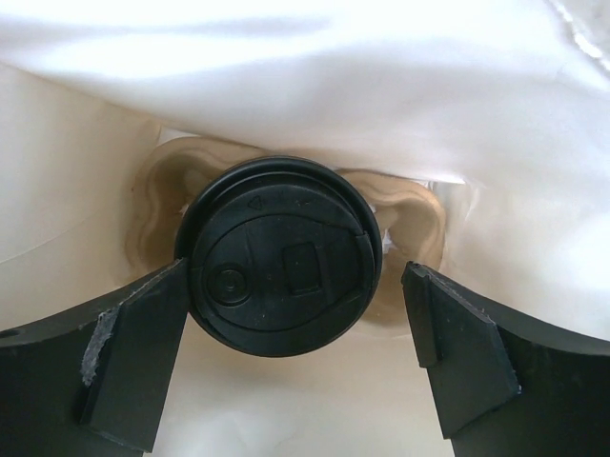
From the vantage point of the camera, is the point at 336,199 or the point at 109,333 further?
the point at 336,199

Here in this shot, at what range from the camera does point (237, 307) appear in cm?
15.0

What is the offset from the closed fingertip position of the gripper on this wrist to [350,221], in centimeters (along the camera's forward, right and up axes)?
(0.1, 2.0, 2.1)

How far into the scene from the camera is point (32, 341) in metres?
0.067

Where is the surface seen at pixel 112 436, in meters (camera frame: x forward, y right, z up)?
(0.090, -0.047, -0.051)

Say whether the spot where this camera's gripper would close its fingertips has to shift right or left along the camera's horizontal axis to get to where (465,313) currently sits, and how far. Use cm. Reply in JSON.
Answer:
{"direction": "right", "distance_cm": 4.5}

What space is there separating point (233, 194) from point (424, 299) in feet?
0.266

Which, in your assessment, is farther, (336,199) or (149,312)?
(336,199)

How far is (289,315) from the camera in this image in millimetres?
154

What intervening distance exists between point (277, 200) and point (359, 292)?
0.051 m

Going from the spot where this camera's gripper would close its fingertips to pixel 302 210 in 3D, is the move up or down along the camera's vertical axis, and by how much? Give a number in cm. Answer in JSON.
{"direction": "up", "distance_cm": 2.5}

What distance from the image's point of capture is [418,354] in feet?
0.458

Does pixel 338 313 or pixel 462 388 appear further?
pixel 338 313

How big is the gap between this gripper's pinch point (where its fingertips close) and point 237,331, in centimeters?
3.6

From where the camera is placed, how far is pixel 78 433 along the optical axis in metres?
0.079

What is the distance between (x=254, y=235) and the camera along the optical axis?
146mm

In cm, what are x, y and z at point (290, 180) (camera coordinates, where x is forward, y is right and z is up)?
(14.8, -0.6, 1.9)

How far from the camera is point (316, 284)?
6.04 inches

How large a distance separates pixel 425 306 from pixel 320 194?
5.7 centimetres

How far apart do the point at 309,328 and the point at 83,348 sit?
9.4cm

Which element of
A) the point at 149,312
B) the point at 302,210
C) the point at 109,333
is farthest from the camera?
the point at 302,210

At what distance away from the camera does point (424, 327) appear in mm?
133

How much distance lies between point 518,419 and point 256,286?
0.099 metres

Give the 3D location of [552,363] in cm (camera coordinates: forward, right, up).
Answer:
(6.4, 4.3, -2.3)

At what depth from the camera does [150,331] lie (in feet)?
0.361

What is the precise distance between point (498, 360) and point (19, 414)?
94 millimetres

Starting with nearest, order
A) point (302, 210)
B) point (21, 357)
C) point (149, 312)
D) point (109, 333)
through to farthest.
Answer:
point (21, 357) < point (109, 333) < point (149, 312) < point (302, 210)
